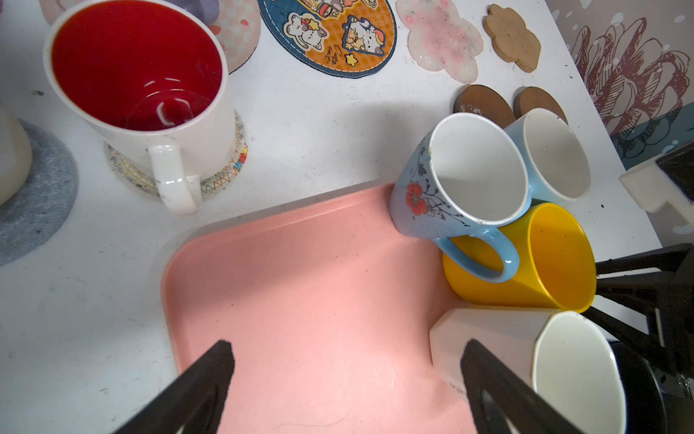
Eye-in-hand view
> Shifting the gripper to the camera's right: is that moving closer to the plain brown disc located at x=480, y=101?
Yes.
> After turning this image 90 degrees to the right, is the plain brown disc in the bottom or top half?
Bottom.
